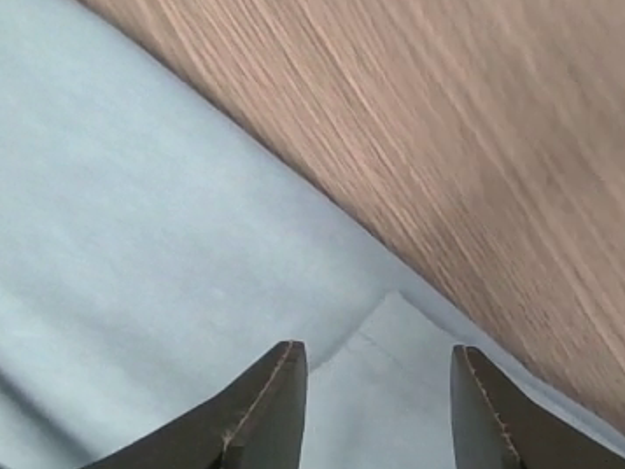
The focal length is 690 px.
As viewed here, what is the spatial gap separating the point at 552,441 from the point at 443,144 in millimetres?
141

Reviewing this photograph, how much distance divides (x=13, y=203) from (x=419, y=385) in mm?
146

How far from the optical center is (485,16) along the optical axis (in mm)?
214

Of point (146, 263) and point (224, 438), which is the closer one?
point (224, 438)

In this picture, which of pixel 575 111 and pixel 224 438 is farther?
pixel 575 111

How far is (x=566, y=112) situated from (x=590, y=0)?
0.115 feet

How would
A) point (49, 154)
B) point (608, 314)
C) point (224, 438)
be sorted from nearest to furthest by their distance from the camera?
point (224, 438)
point (608, 314)
point (49, 154)

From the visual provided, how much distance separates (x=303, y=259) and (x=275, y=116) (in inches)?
1.84

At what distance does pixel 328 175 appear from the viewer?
0.729ft

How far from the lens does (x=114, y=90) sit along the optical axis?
8.95 inches

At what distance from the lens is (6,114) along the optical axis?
237mm

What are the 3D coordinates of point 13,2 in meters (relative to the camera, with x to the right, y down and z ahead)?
(-0.095, -0.074, 0.236)

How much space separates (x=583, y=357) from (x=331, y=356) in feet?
0.266

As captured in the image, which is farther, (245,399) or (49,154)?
(49,154)

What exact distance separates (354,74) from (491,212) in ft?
0.202

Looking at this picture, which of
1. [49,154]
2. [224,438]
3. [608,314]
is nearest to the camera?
[224,438]

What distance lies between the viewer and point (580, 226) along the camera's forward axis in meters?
0.210

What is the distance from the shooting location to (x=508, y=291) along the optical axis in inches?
8.40

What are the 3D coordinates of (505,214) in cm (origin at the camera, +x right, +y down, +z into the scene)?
(6.1, -0.6, 21.3)

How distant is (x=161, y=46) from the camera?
0.756ft

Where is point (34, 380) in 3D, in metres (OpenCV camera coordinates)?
(-0.092, 0.049, 0.236)

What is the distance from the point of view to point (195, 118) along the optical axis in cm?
22.0

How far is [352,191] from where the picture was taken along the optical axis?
221mm
